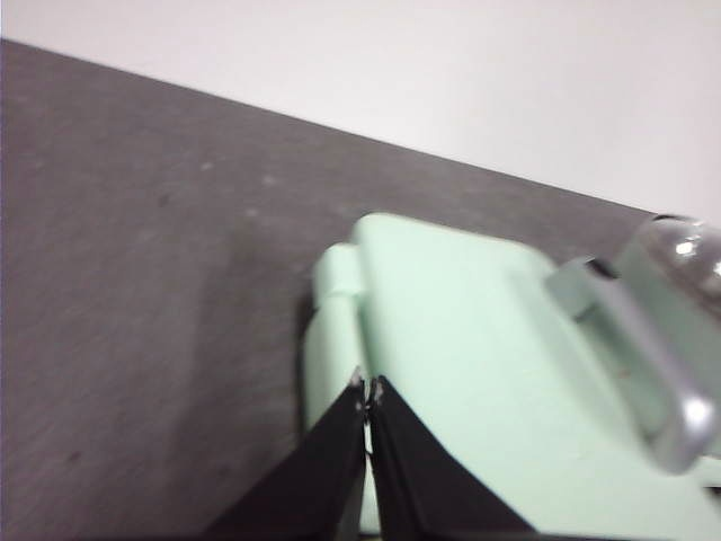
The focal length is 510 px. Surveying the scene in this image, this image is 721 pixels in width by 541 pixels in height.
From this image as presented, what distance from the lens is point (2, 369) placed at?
0.910 feet

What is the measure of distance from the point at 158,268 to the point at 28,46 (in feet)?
1.392

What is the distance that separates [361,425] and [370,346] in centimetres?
18.3

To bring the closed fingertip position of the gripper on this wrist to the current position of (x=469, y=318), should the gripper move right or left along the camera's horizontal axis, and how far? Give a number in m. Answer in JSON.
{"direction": "right", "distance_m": 0.059}

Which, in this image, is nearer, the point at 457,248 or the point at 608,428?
the point at 608,428

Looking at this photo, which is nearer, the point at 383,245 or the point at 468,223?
the point at 383,245

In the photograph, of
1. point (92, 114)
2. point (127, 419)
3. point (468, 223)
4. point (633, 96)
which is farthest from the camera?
point (633, 96)

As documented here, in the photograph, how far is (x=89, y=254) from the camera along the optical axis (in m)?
0.367

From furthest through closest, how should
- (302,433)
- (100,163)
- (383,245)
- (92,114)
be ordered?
(92,114) > (100,163) > (383,245) > (302,433)

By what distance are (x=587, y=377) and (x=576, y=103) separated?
576mm

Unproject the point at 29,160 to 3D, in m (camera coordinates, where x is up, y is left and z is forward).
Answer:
(0.092, 0.283, 0.429)

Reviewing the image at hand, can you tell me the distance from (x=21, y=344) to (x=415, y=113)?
0.571 metres

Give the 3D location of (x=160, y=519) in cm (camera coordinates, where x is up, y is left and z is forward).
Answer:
(-11.8, 9.9, 24.5)

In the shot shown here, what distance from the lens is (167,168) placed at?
1.610ft

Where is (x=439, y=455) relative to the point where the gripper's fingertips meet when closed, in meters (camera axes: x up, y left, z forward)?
(-0.001, -0.011, -0.039)

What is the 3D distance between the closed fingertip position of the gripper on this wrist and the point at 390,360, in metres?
0.141

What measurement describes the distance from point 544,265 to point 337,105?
421mm

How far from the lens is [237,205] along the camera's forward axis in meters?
0.481

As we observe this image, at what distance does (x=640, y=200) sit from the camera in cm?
87.9

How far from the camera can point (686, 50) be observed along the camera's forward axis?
722mm

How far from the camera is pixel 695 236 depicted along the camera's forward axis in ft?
1.327

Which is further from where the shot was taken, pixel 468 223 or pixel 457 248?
pixel 468 223

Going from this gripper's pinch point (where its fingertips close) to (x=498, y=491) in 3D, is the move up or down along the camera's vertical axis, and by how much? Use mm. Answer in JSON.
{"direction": "down", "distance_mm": 63}

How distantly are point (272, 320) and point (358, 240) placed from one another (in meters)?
0.091

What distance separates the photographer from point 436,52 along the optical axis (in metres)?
0.677

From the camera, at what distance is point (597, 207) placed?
2.695 ft

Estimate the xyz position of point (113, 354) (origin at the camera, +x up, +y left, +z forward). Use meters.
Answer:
(-0.050, 0.153, 0.308)
